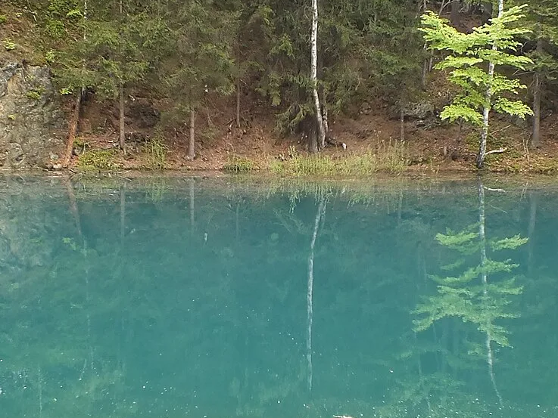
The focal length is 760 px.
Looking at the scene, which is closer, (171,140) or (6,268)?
(6,268)

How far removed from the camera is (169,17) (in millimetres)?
28640

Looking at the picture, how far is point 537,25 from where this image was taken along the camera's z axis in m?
29.4

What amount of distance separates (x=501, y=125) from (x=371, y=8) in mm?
7432

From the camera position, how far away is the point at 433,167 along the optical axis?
30.0 m

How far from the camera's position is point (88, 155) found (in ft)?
95.3

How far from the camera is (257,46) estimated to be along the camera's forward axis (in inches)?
1226

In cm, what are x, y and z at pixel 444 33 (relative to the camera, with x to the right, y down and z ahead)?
(627, -667, 2897)

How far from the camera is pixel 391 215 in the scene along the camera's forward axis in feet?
72.4

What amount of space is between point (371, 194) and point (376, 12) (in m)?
8.92

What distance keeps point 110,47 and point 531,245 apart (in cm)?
1755

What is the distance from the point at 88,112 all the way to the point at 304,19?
9.37 m

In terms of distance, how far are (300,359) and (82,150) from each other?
20.7m

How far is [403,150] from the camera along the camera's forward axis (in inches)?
1181

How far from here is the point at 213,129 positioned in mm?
31067

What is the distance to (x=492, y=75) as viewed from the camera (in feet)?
94.3

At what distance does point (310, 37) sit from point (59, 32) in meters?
9.94

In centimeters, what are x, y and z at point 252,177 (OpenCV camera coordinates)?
(-99, -120, 2861)

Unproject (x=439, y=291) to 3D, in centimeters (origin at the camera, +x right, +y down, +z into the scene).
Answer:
(301, 154, 1424)
